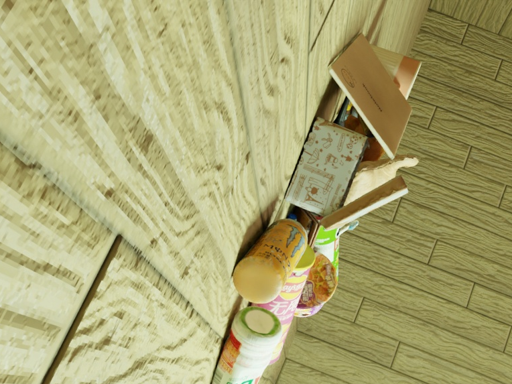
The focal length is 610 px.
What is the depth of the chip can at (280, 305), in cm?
92.4
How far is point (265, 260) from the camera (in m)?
0.720
